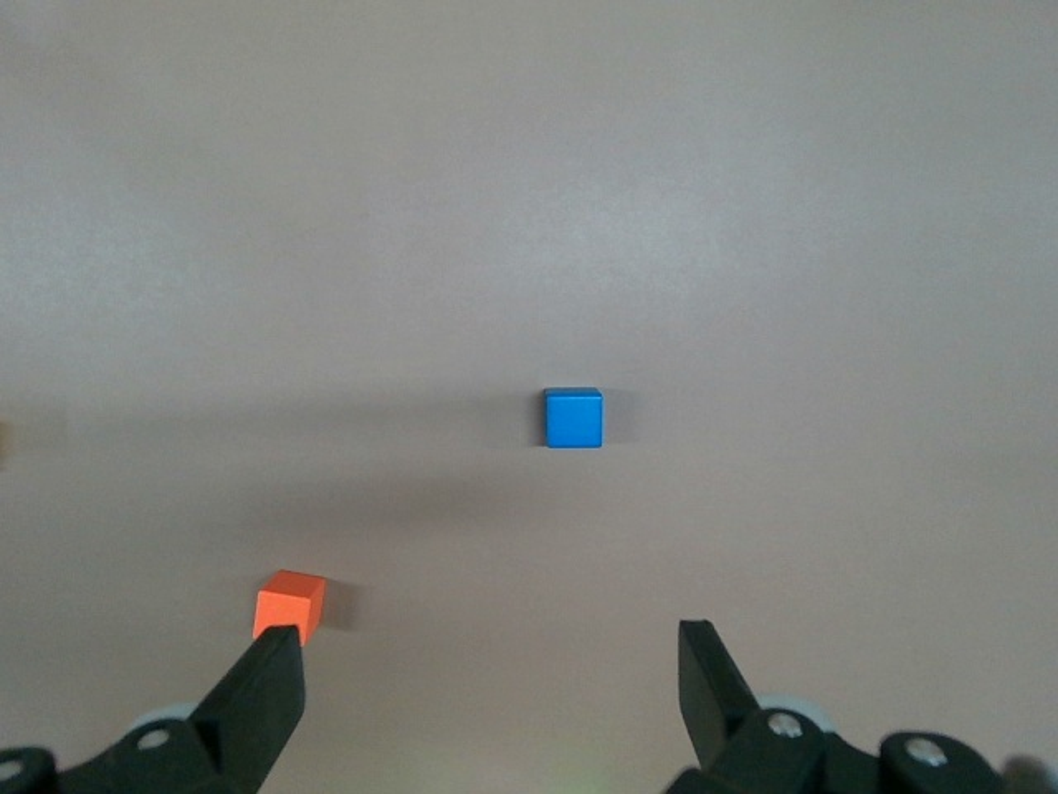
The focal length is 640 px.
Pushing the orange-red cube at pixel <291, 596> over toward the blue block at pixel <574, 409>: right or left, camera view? Right
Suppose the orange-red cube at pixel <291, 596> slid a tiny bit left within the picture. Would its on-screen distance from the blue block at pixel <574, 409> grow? Yes
